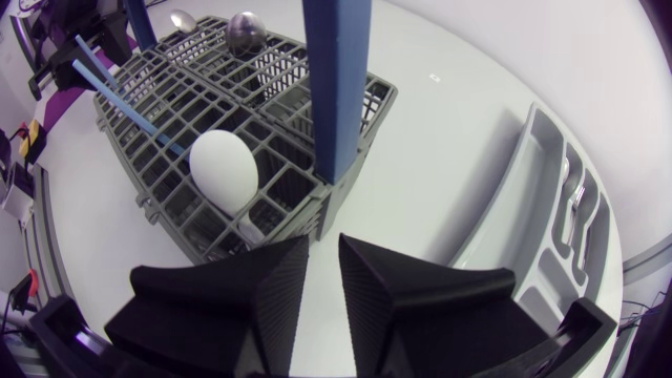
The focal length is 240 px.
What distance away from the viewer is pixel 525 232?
0.704 feet

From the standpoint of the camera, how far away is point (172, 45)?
0.168 m

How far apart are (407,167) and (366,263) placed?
0.211 m

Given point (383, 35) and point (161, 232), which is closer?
point (161, 232)

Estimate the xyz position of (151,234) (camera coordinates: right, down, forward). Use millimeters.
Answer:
(-183, 61, 196)

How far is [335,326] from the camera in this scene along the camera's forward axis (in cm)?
17.6

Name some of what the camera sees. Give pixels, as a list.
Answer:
- drawer organizer (557, 211)

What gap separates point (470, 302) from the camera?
0.039m

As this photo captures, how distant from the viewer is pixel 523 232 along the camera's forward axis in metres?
0.217

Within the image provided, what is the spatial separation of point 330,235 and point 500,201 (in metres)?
0.176

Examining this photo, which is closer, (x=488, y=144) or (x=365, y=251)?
(x=365, y=251)

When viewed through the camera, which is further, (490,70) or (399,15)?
(399,15)

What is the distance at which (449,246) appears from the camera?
21.5cm

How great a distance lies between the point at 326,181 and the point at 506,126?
0.376m

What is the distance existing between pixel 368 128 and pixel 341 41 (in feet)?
0.272

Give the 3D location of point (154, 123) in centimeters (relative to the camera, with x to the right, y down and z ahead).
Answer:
(-10.4, -3.3, 11.5)

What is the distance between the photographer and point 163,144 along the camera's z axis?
0.110 m

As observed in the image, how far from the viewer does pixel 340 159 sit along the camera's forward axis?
0.115 m
